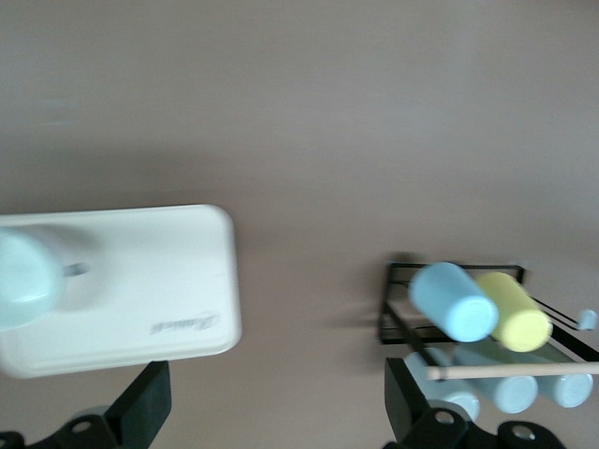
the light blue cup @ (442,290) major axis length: 11.1 cm
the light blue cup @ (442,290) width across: 6.8 cm
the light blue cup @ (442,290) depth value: 43.0 cm
